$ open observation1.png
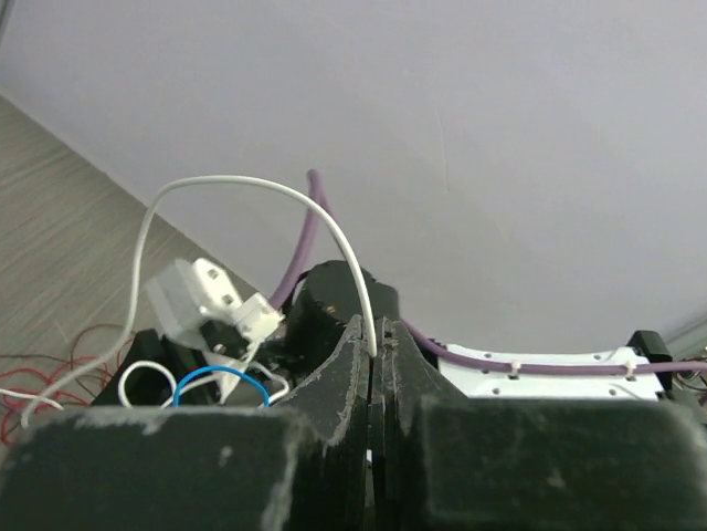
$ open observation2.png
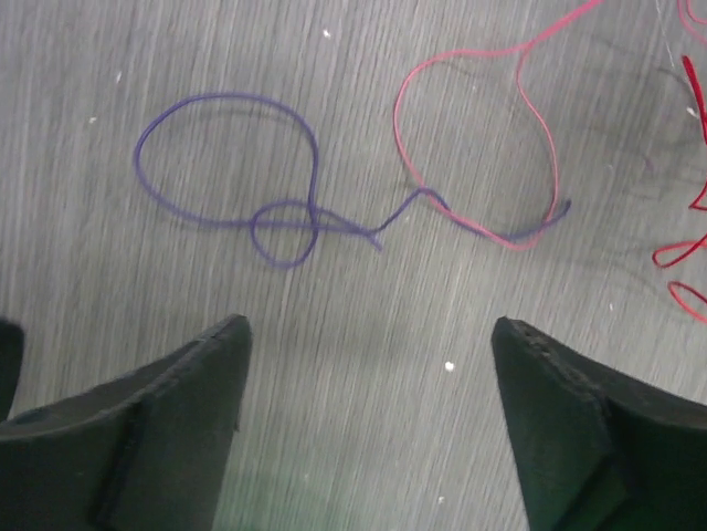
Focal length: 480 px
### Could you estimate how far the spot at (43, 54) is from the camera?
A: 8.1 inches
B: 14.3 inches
A

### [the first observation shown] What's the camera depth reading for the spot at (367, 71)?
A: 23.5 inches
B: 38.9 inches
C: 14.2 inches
A

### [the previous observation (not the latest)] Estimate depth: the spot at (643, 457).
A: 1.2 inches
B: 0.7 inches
A

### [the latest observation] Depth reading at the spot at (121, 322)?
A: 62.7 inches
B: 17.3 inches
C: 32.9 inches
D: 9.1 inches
D

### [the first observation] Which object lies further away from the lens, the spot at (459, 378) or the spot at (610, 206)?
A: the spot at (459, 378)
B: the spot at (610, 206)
B

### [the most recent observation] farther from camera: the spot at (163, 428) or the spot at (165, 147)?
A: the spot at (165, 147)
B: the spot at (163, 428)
A

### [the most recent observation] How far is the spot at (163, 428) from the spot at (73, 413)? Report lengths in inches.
0.6 inches

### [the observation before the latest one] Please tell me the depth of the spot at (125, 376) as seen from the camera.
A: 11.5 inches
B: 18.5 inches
A

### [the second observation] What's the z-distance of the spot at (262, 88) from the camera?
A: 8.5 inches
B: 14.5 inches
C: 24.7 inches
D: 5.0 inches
A

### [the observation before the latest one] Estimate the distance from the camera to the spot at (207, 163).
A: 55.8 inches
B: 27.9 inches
B

